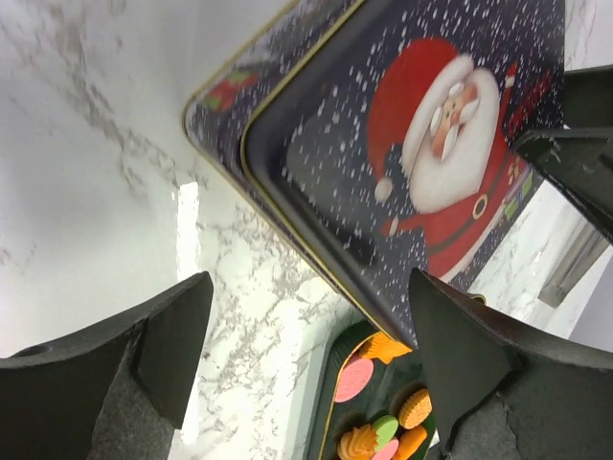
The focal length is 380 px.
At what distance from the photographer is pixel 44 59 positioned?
0.409 ft

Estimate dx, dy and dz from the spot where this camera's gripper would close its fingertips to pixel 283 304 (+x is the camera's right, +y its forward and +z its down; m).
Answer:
(-0.016, 0.089, 0.028)

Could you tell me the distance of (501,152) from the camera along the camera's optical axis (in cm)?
18.4

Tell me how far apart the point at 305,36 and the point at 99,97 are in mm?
79

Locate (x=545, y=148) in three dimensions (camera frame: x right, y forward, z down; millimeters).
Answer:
(113, 180, -40)

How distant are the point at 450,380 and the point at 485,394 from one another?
2.1 cm

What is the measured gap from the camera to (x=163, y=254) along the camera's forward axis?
17.8cm

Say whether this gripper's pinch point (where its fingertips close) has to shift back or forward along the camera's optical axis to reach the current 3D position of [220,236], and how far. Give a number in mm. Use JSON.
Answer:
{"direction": "forward", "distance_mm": 42}

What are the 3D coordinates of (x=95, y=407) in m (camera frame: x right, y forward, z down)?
(-0.042, 0.071, 0.034)

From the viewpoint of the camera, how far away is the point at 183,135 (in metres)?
0.160

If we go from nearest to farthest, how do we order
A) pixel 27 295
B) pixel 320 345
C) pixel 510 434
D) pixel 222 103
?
pixel 510 434
pixel 222 103
pixel 27 295
pixel 320 345

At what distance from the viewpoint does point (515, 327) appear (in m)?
0.086

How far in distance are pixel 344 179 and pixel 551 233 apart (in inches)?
16.38

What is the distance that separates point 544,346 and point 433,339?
46 millimetres

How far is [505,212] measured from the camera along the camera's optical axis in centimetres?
21.3

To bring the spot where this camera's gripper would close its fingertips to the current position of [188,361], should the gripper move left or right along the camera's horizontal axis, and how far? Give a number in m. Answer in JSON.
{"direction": "left", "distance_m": 0.039}

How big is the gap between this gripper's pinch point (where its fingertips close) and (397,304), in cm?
5.2

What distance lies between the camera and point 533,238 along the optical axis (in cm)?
41.8

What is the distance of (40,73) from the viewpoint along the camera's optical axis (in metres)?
0.125

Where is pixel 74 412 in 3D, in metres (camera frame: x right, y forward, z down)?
(-0.042, 0.065, 0.032)

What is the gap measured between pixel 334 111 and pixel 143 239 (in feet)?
0.351

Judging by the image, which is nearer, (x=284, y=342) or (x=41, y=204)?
(x=41, y=204)

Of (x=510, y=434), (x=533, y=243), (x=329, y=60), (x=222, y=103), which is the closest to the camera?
(x=510, y=434)

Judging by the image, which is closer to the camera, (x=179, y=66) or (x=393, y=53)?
(x=393, y=53)

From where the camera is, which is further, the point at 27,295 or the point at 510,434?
the point at 27,295

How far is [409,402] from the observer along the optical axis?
0.393 m

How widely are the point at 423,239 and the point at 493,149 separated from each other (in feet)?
0.186
